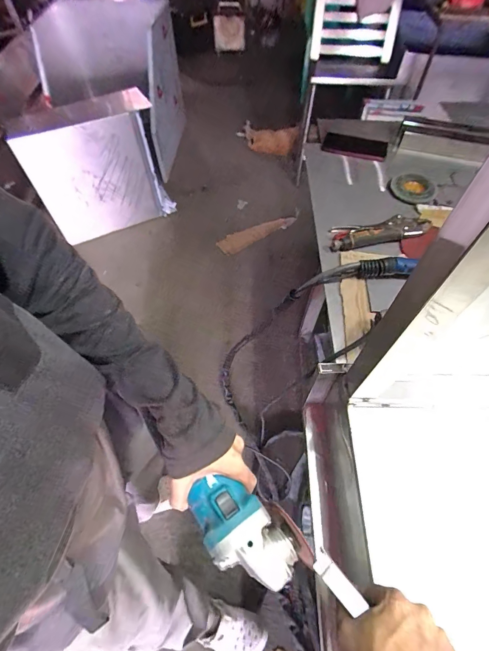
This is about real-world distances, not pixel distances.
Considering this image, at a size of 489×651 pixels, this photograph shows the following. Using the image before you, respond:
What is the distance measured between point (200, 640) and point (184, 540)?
0.806ft

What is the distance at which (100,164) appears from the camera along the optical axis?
1536mm

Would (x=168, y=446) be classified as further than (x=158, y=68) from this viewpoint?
No

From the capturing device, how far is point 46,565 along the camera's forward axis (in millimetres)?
269

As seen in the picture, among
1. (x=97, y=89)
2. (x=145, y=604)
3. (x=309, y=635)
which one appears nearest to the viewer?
(x=145, y=604)

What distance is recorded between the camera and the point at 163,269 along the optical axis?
1.728 meters

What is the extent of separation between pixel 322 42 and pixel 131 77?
112.5cm

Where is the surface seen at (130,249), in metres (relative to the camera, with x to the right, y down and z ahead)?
(-0.597, -0.398, 1.717)

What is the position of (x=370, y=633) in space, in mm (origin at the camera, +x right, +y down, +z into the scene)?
(111, 271, 290)

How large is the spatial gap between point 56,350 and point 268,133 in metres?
2.201

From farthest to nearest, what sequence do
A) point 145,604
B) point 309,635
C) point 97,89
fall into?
1. point 97,89
2. point 309,635
3. point 145,604

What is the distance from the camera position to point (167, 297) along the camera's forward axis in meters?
1.653

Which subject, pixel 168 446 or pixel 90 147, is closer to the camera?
pixel 168 446

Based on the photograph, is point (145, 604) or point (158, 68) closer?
point (145, 604)

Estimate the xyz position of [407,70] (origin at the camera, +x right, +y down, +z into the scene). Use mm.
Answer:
(761, -1189, 1535)

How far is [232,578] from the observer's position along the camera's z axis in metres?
1.007

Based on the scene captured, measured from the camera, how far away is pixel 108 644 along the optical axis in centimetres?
47.3

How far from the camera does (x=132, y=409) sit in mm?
525

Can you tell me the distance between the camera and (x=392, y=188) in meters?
0.714

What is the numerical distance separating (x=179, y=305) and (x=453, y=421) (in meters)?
1.339

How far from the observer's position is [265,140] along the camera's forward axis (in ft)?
6.930

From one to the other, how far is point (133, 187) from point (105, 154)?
0.605ft

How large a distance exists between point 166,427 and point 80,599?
254 millimetres
